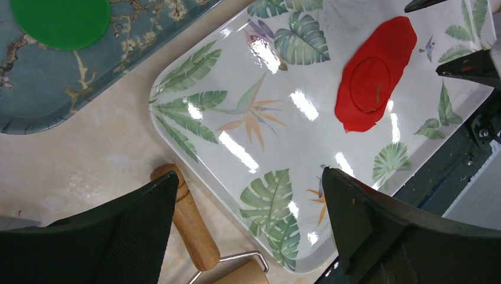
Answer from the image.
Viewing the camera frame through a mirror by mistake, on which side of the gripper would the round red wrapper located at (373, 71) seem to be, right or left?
left
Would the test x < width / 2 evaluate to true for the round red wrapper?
no
